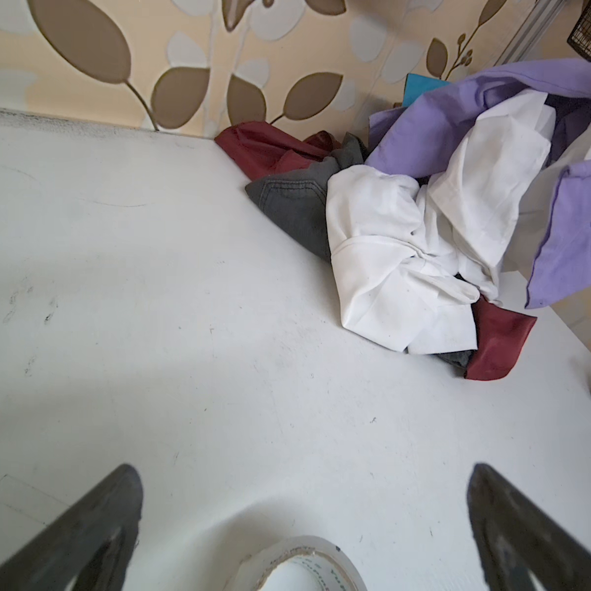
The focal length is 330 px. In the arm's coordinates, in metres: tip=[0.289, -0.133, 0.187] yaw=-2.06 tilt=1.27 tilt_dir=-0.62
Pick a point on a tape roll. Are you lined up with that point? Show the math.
Tape roll: pixel (305, 559)
Going straight down, the gripper lands at: (196, 572)
Error right in the picture ≈ 0.058 m
Error up in the picture ≈ 0.005 m
Picture right, in the arm's axes = (cos(yaw), sin(yaw)) = (cos(-2.06), sin(-2.06)) = (-0.470, -0.883)
Picture up, in the arm's axes = (-sin(yaw), cos(yaw)) = (0.883, -0.470)
Move = error right * picture right + error up * picture up = 0.058 * (-0.470, -0.883) + 0.005 * (0.883, -0.470) = (-0.023, -0.054) m
New position = tip + move = (0.289, -0.133) + (-0.023, -0.054) = (0.266, -0.187) m
Distance to move = sqrt((-0.023)^2 + (-0.054)^2) = 0.059 m
Lined up (within 0.02 m)? 0.059 >= 0.02, so no
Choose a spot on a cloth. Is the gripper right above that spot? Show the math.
Cloth: pixel (289, 195)
Going straight down, the gripper lands at: (196, 572)
Error right in the picture ≈ 0.029 m
Error up in the picture ≈ 0.358 m
Picture right, in the arm's axes = (cos(yaw), sin(yaw)) = (cos(-2.06), sin(-2.06)) = (-0.470, -0.883)
Picture up, in the arm's axes = (-sin(yaw), cos(yaw)) = (0.883, -0.470)
Move = error right * picture right + error up * picture up = 0.029 * (-0.470, -0.883) + 0.358 * (0.883, -0.470) = (0.302, -0.194) m
New position = tip + move = (0.289, -0.133) + (0.302, -0.194) = (0.591, -0.327) m
Distance to move = sqrt(0.302^2 + (-0.194)^2) = 0.359 m
Lined up (within 0.02 m)? 0.359 >= 0.02, so no
